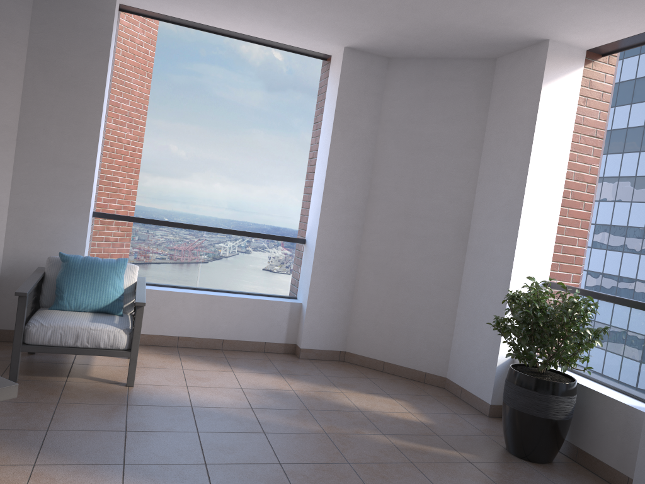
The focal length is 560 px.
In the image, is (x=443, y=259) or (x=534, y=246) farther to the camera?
(x=443, y=259)

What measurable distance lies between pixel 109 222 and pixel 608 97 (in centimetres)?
427

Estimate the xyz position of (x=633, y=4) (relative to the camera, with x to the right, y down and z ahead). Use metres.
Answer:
(1.90, -1.45, 3.41)

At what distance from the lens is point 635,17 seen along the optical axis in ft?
11.8

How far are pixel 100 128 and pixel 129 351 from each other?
187 centimetres

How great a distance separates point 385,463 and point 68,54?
3.81 m

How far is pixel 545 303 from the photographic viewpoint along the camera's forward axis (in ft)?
11.5

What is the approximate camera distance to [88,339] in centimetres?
373

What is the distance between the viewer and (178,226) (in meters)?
5.09

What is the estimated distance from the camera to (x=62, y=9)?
4352 mm

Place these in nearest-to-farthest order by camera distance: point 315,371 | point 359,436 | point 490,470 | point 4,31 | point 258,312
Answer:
point 490,470
point 359,436
point 4,31
point 315,371
point 258,312

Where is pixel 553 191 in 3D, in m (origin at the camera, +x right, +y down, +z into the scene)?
(1.78, -0.39, 4.31)

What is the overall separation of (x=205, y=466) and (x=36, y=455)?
81 centimetres

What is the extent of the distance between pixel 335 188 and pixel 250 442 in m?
2.61

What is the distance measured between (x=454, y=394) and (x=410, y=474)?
1791 millimetres

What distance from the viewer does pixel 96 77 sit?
4469 mm

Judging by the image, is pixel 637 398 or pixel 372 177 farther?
pixel 372 177

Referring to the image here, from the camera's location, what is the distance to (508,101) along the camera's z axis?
4569mm

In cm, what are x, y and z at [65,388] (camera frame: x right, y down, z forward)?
(-167, 95, 364)

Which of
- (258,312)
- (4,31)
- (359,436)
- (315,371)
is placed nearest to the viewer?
(359,436)

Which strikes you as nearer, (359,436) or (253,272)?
(359,436)

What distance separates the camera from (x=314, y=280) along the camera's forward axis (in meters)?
5.20

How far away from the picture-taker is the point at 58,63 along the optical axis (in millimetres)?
4376
